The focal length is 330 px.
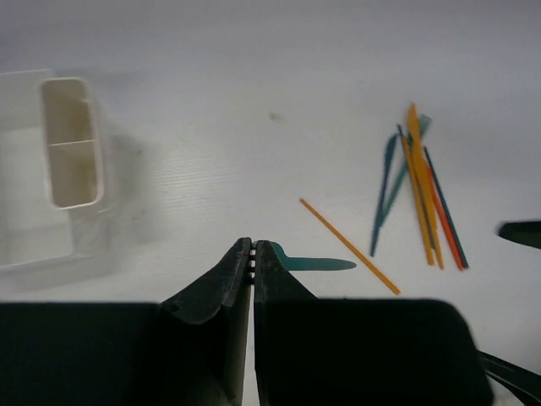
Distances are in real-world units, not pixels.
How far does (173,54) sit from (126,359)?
0.508 meters

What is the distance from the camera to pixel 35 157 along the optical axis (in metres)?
0.423

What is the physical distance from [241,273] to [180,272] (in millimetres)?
349

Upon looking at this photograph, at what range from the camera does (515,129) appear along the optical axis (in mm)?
515

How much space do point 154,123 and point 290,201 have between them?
0.215 meters

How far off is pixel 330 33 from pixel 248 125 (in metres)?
0.196

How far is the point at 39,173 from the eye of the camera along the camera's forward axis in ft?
1.381

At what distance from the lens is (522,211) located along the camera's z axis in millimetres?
497

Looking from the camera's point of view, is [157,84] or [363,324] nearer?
[363,324]

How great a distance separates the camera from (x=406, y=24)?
20.36 inches

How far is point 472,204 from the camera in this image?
48.8cm

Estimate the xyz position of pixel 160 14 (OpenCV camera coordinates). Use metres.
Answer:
(-0.155, -0.279, 0.472)

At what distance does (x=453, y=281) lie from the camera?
46.9cm

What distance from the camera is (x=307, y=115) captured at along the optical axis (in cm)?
47.7

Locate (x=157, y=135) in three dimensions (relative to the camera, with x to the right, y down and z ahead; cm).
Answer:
(-14.9, -9.8, 44.8)

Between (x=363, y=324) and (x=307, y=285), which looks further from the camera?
(x=307, y=285)

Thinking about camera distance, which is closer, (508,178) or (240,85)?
(240,85)

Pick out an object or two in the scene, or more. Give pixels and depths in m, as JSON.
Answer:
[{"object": "white containers", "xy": [72, 144], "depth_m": 0.309}]
